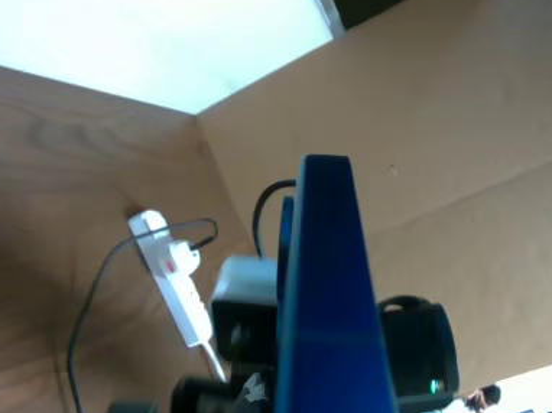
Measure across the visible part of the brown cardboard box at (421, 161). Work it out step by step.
Real size ≈ 79.3 cm
Edges: (366, 23), (507, 375)
Size in pixels = sqrt((507 - 366)^2 + (375 - 23)^2) = 379 px
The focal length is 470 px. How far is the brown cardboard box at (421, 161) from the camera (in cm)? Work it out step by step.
Distance = focal length * real size / size in pixels = 470 * 79.3 / 379 = 98.3 cm
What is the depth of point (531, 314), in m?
0.973
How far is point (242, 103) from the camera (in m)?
1.036
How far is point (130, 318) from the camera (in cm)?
59.1
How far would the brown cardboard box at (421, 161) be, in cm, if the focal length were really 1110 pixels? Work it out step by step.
Distance = focal length * real size / size in pixels = 1110 * 79.3 / 379 = 232.3 cm
